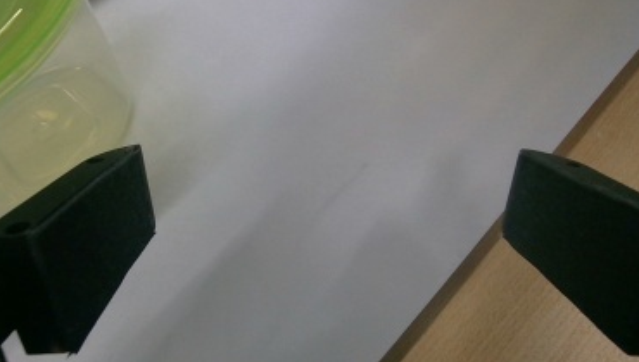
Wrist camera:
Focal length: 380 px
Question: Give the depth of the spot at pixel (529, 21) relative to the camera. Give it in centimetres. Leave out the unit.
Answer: 16.4

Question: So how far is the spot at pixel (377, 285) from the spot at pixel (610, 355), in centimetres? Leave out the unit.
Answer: 7.7

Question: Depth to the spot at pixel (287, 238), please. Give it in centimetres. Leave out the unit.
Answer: 12.6

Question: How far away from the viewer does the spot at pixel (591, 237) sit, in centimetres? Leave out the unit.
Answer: 7.4

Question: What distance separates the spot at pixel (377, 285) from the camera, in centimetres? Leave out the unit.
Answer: 11.9

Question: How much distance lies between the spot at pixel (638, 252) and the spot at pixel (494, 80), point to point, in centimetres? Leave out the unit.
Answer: 10.2

